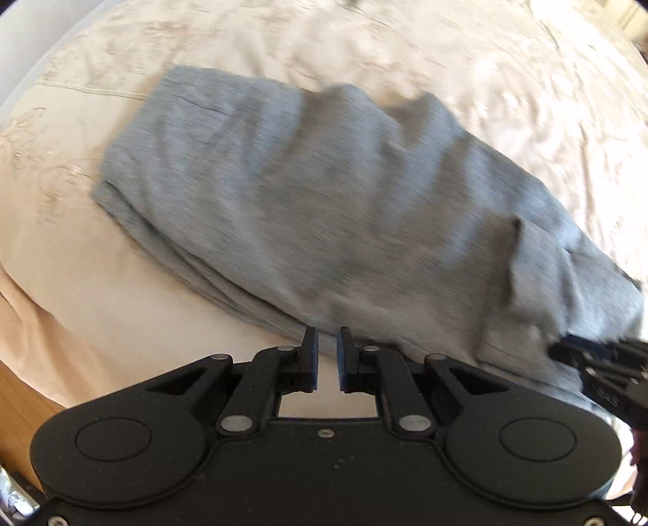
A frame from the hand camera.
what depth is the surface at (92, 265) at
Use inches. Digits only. 10
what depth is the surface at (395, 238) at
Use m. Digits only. 0.24
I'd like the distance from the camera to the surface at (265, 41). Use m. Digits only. 0.32
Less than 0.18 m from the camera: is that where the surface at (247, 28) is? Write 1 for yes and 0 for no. 0
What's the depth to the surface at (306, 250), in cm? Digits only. 23
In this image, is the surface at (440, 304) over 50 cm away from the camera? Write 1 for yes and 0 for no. 0
